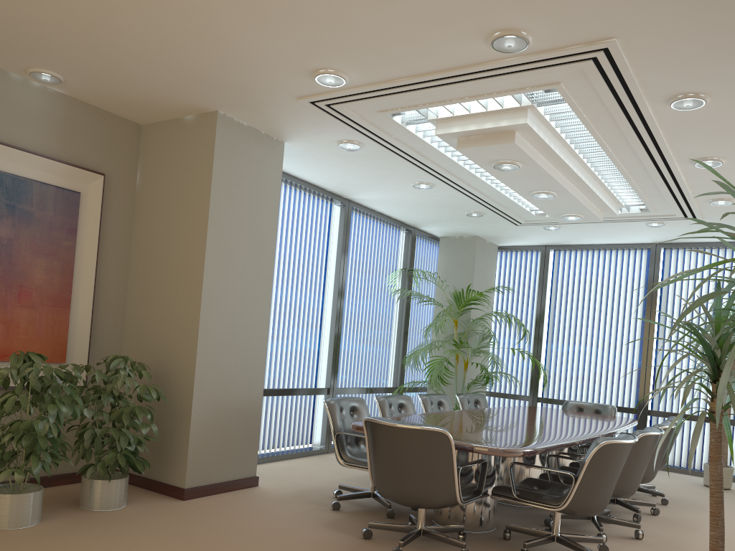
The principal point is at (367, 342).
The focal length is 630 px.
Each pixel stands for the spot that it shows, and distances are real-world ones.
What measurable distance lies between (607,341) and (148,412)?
6690mm

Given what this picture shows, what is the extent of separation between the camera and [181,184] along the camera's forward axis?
5116 millimetres

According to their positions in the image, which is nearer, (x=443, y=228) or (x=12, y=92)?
(x=12, y=92)

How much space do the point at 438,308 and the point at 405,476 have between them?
5673 mm

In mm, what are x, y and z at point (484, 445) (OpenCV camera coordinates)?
(737, 643, 3975)

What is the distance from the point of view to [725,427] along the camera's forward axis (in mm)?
2337

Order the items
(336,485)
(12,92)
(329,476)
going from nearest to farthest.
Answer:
1. (12,92)
2. (336,485)
3. (329,476)

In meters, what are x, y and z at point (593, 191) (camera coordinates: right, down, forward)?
(2.13, -1.42, 5.97)

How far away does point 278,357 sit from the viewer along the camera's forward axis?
22.4 ft

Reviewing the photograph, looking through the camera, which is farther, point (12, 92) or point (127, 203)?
point (127, 203)

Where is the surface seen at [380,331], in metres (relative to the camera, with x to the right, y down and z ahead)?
(0.17, -0.16, 8.61)

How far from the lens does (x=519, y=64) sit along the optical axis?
372cm

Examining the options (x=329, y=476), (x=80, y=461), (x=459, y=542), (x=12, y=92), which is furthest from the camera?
(x=329, y=476)

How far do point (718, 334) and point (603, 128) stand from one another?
3.05m

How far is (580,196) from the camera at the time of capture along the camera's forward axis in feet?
19.8

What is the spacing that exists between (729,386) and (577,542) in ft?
9.76

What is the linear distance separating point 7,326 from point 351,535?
2.89 meters

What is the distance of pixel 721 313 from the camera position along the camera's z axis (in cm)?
212

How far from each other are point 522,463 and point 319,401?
373 cm

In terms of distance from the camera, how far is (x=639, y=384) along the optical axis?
339 inches

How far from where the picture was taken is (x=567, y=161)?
17.1ft

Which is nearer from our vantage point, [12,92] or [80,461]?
[12,92]

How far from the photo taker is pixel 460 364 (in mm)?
9154
